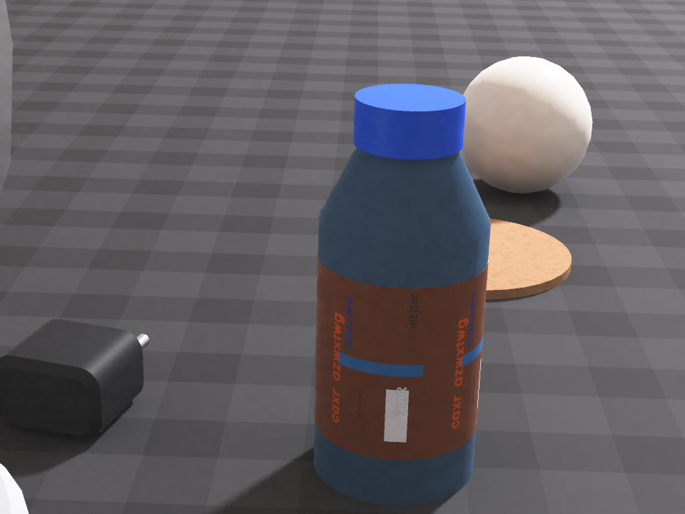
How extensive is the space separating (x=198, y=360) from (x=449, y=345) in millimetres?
127

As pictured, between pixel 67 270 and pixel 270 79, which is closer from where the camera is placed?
pixel 67 270

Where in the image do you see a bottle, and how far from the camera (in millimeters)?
(400,303), 329 millimeters

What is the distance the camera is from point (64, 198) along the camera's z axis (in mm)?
592

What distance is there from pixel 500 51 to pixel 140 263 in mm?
486

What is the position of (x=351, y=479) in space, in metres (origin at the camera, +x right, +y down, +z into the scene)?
(0.003, 0.064, 0.354)

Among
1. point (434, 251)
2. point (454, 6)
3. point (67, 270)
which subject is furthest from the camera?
point (454, 6)

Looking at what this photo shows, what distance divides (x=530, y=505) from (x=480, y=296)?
63 mm

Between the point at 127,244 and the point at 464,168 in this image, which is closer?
the point at 464,168

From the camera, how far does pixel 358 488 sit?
13.91 inches

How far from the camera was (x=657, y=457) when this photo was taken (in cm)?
38.1

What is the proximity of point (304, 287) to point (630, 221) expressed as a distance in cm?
17.5

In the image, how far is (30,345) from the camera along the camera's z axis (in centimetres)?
38.6

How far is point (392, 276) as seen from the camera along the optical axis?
327 mm

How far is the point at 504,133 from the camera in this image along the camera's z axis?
58.0 cm

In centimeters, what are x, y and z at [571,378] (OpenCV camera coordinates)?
(7.9, 4.2, 43.0)

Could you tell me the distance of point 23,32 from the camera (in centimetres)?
94.9

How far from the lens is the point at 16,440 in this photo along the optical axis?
381 mm
